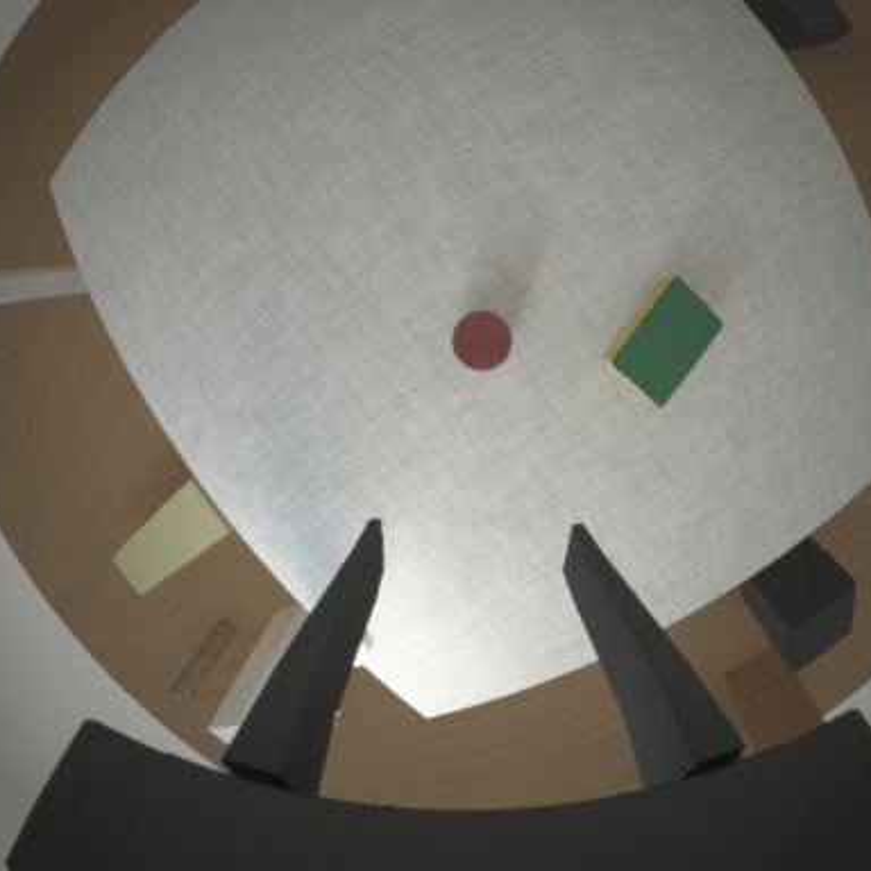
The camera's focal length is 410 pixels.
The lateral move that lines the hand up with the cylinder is 16 mm right.
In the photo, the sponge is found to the right of the gripper.
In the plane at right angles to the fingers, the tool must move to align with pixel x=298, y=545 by 217 mm left and 228 mm down.
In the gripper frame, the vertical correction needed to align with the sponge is 47 mm up.
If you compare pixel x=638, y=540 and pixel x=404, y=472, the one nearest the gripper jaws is pixel x=404, y=472.
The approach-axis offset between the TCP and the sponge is 251 mm.
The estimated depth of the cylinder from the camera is 362 mm.
